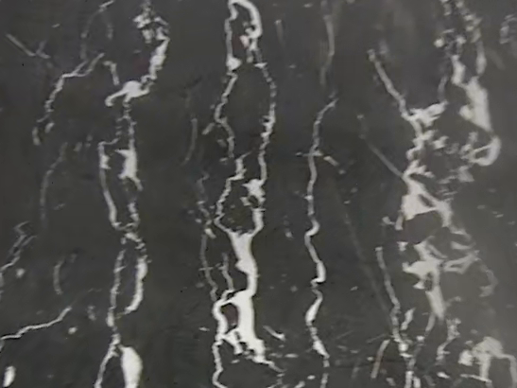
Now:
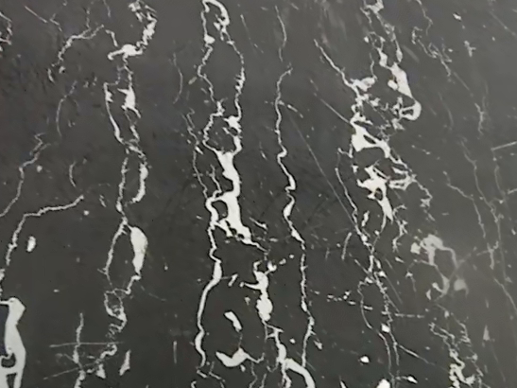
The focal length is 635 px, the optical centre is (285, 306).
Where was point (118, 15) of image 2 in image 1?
[121, 36]
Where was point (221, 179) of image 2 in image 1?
[234, 273]
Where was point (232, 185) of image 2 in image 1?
[246, 280]
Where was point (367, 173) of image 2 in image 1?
[417, 252]
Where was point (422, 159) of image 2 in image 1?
[491, 225]
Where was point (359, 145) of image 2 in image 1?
[412, 210]
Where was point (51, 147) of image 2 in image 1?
[34, 241]
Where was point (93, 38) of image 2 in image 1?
[89, 75]
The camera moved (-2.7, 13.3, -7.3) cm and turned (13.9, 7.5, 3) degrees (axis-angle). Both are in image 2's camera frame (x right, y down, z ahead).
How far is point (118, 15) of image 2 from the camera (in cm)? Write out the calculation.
In image 1: (121, 36)
Lens distortion: small, but non-square pixels can throw off triangulation
Depth ≈ 41.7 cm
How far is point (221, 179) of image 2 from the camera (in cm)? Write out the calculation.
In image 1: (234, 273)
Lens distortion: small, but non-square pixels can throw off triangulation
Depth ≈ 37.8 cm
